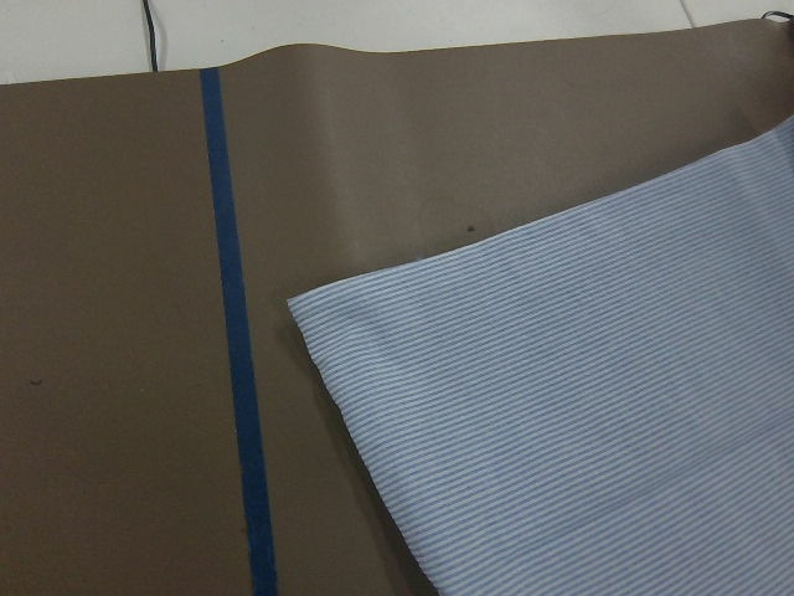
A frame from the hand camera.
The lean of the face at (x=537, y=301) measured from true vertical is 89 degrees.
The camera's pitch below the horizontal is 68 degrees.
